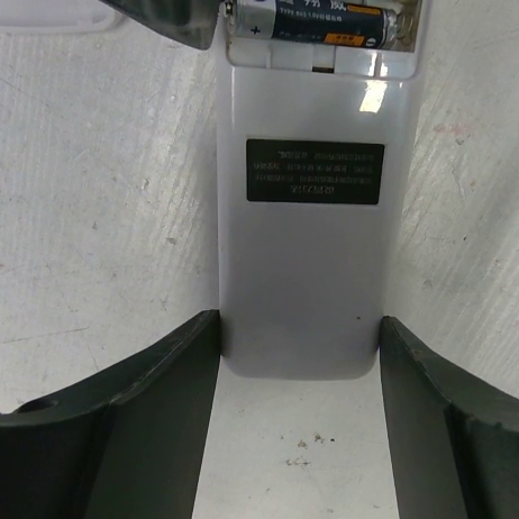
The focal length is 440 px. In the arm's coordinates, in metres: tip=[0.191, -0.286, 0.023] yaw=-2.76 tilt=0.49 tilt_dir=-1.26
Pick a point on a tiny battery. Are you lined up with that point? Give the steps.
Tiny battery: at (307, 21)
Going straight down, the gripper lands at: (298, 325)
Gap right in the image ≈ 0.003 m
Gap up in the image ≈ 0.088 m
Image right, in the arm's axes = (cos(yaw), sin(yaw)) = (cos(-2.76), sin(-2.76)) = (-0.928, -0.372)
Image up, in the arm's axes = (-sin(yaw), cos(yaw)) = (0.372, -0.928)
Move = gap right × image right + gap up × image up = 0.003 × (-0.928, -0.372) + 0.088 × (0.372, -0.928) = (0.030, -0.083) m
Target = tip + move = (0.191, -0.286) + (0.030, -0.083) = (0.221, -0.369) m
Distance to move = √(0.030² + (-0.083)²) = 0.088 m
Lined up (within 0.02 m)? 0.088 ≥ 0.02, so no
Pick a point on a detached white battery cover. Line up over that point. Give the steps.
Detached white battery cover: at (9, 19)
Going straight down, the gripper lands at: (298, 325)
Gap right in the image ≈ -0.078 m
Gap up in the image ≈ 0.091 m
Image right, in the arm's axes = (cos(yaw), sin(yaw)) = (cos(-2.76), sin(-2.76)) = (-0.928, -0.372)
Image up, in the arm's axes = (-sin(yaw), cos(yaw)) = (0.372, -0.928)
Move = gap right × image right + gap up × image up = -0.078 × (-0.928, -0.372) + 0.091 × (0.372, -0.928) = (0.106, -0.055) m
Target = tip + move = (0.191, -0.286) + (0.106, -0.055) = (0.297, -0.341) m
Distance to move = √(0.106² + (-0.055)²) = 0.119 m
Already lined up (within 0.02 m)? 0.119 ≥ 0.02, so no
